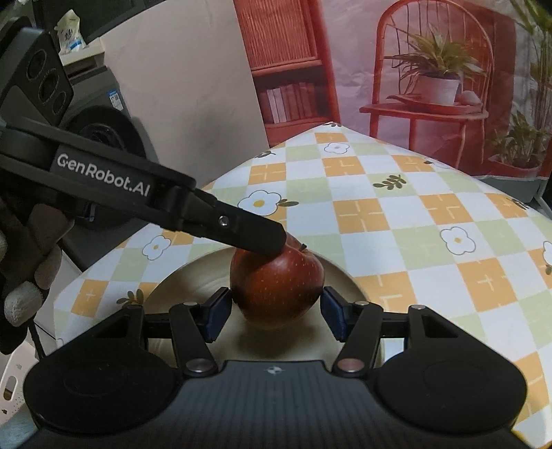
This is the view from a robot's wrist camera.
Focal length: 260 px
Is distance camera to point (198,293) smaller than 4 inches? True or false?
false
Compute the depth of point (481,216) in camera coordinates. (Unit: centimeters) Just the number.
23
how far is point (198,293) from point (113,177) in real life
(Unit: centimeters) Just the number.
17
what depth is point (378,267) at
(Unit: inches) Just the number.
9
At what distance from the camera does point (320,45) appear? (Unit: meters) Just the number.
0.52
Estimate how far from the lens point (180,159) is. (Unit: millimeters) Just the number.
1129
